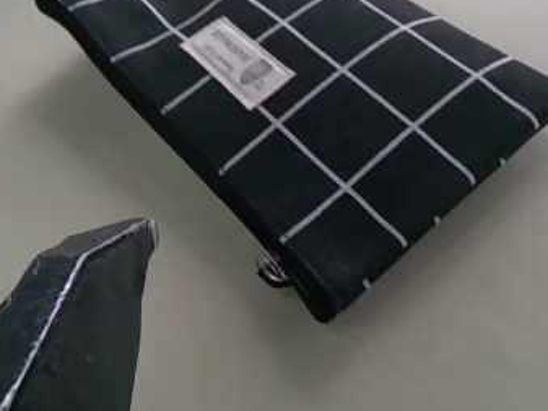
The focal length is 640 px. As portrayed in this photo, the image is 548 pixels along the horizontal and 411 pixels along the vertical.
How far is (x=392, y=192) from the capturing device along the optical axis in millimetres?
214

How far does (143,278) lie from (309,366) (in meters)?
0.13

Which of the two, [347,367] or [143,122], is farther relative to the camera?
[143,122]

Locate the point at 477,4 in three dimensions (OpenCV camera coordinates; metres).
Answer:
(0.088, -0.088, 0.269)

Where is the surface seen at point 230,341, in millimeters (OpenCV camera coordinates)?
(-15, 46, 223)

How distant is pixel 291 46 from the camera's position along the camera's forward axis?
260 mm

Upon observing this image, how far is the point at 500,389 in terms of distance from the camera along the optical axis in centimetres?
19.2

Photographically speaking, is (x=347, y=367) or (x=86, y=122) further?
(x=86, y=122)

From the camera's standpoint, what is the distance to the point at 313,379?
8.25 inches

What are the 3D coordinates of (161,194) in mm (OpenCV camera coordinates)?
(-45, -5, 265)

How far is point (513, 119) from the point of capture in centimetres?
21.9

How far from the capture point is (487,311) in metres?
0.21

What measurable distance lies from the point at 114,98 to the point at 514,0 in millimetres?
184

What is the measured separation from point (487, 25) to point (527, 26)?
0.02 meters

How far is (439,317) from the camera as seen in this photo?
0.686 feet

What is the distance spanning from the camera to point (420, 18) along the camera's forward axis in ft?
0.84

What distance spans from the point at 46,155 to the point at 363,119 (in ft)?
0.48

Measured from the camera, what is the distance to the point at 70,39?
32.8 cm

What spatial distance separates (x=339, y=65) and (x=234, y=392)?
127 mm

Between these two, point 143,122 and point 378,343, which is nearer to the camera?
point 378,343

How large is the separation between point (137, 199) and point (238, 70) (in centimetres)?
6.7
